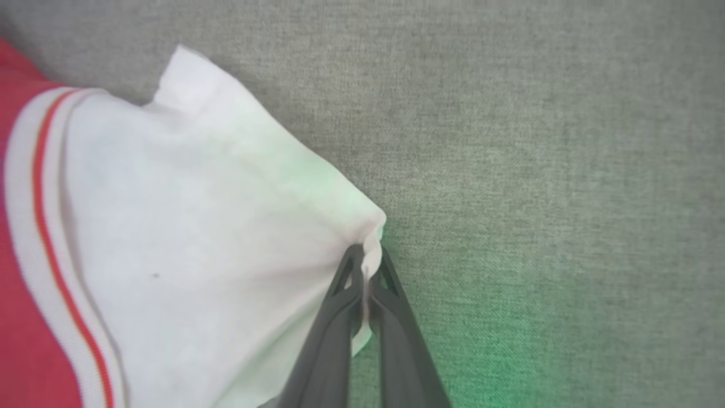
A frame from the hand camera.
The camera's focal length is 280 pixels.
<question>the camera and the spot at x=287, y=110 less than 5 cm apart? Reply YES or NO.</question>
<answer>NO</answer>
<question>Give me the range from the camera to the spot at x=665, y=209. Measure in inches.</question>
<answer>3.4 in</answer>
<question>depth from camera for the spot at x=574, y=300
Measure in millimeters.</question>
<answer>88 mm</answer>
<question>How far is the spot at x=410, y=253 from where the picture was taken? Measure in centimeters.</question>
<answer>9.4 cm</answer>
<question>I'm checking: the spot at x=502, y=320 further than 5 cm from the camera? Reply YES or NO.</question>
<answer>YES</answer>
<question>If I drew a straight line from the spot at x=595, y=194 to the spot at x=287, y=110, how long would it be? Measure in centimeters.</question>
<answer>10.9 cm</answer>
